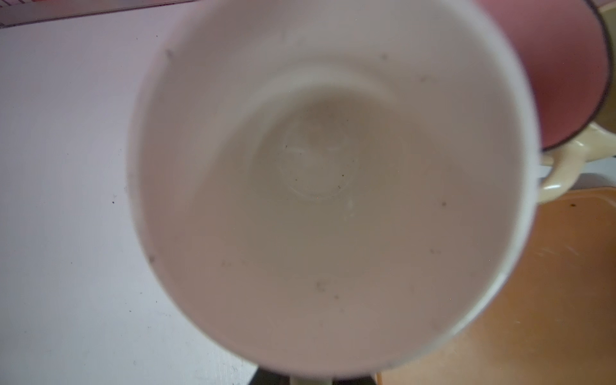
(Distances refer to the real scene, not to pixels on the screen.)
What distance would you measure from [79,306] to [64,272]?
39mm

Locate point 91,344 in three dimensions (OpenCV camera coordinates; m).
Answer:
(-0.238, 0.158, 0.234)

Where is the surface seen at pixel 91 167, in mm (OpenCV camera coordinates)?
(-240, -23, 236)

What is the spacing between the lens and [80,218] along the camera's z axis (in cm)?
23.5

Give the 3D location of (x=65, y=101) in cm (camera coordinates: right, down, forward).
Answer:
(-27.1, -9.1, 23.8)

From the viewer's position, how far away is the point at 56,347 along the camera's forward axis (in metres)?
0.235

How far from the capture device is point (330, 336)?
66 millimetres

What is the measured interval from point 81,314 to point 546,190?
0.444 m

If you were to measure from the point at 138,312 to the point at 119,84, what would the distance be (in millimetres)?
234

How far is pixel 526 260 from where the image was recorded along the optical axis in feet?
0.709

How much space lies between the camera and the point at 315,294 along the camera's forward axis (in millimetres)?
79

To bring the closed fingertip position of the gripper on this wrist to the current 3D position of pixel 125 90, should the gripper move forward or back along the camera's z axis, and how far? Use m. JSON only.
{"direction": "forward", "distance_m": 0.142}

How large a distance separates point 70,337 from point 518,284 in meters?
0.477

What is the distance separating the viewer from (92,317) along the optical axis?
0.234 meters

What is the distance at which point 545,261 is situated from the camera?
21.6 cm

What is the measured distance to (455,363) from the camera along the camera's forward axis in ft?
0.714

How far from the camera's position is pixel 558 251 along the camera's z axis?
216 mm

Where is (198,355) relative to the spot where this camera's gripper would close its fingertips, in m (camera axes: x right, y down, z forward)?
(-0.119, 0.114, 0.136)

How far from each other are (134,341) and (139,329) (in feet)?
0.045

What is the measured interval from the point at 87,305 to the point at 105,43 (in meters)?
0.270

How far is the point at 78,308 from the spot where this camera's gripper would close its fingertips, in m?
0.297

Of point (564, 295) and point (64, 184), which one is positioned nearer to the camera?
point (564, 295)

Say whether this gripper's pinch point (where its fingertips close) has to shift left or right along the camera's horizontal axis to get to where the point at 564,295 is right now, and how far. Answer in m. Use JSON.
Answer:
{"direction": "right", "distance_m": 0.256}

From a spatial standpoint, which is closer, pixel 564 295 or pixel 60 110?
pixel 564 295
